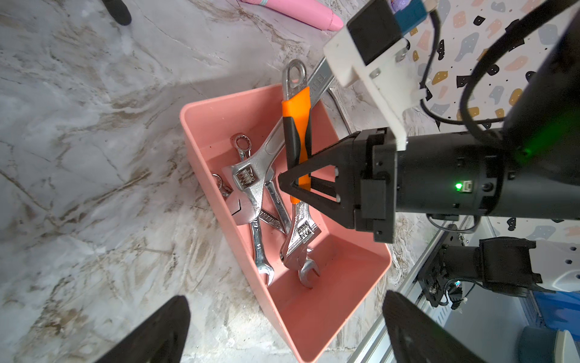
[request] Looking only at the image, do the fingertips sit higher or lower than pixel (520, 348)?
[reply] higher
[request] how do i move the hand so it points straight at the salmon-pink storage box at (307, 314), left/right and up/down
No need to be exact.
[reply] 2 centimeters to the right, then 14 centimeters down
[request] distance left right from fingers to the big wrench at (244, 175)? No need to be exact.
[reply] 5 centimeters to the left
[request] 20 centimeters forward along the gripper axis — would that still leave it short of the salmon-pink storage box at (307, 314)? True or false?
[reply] false
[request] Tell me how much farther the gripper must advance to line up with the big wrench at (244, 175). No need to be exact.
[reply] approx. 15 centimeters
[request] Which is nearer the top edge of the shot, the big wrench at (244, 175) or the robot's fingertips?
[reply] the big wrench at (244, 175)
